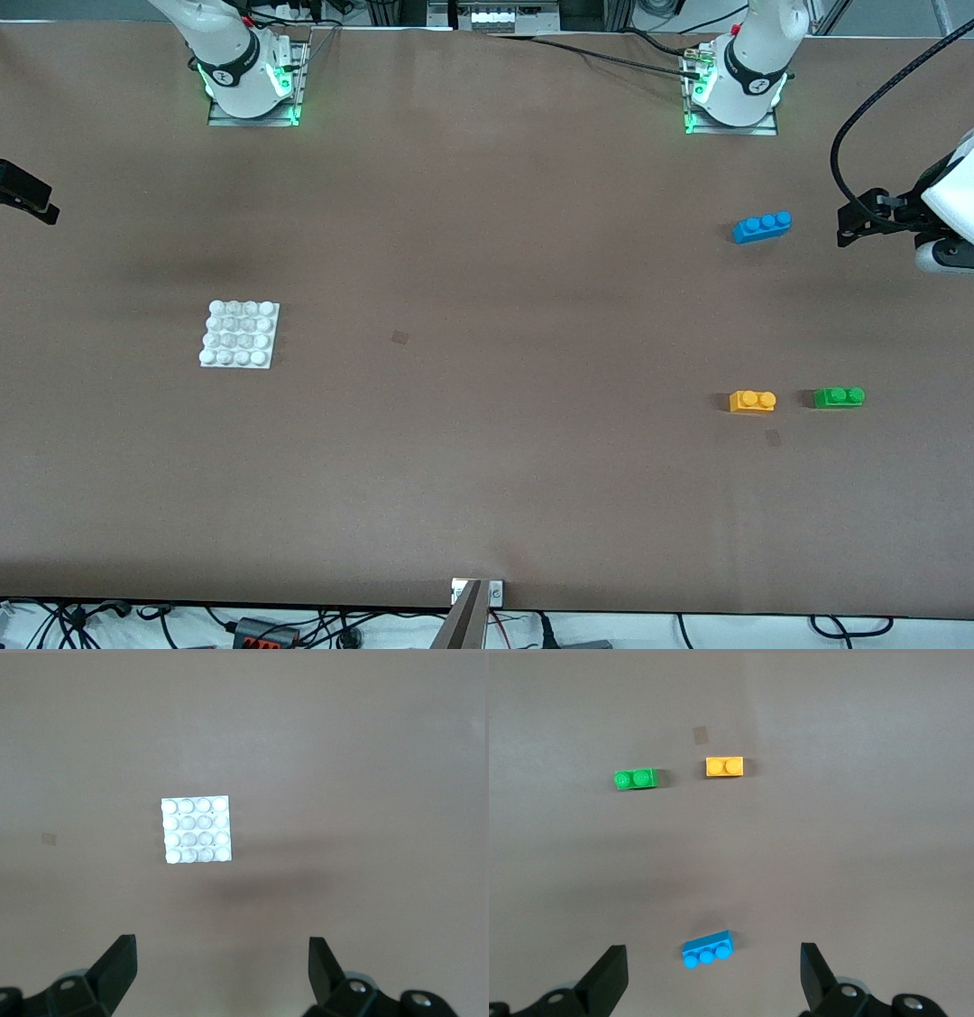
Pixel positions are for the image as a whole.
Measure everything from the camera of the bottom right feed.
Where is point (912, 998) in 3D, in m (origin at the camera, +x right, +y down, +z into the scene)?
(0.060, 0.053, 0.097)

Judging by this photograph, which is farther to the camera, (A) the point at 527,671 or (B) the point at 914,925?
(B) the point at 914,925

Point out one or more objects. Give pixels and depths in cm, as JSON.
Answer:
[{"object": "blue brick", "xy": [708, 949], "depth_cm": 56.4}, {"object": "green brick", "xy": [635, 778], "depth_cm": 49.2}]

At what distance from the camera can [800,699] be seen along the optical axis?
508 millimetres

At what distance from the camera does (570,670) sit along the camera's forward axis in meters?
0.498

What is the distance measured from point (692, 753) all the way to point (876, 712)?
33.1 cm

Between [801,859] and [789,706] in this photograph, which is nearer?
[789,706]

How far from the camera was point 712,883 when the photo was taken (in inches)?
22.55

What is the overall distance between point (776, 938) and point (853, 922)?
0.158 meters

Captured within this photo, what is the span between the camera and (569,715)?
0.512 m

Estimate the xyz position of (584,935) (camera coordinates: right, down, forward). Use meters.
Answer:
(-0.305, 0.199, 0.593)

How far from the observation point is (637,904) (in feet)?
1.906

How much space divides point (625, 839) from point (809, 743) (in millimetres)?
383

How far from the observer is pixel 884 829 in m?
0.552

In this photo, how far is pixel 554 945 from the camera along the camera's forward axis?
0.597 metres

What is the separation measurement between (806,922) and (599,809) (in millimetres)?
456

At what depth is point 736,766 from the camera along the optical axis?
490mm
